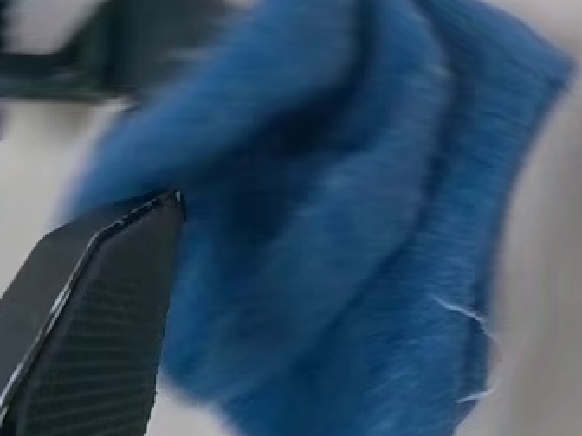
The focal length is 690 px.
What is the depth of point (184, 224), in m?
0.106
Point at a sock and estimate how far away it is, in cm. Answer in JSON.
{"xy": [349, 227], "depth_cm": 11.2}
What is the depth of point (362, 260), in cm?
11.4
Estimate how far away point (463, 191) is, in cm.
12.3
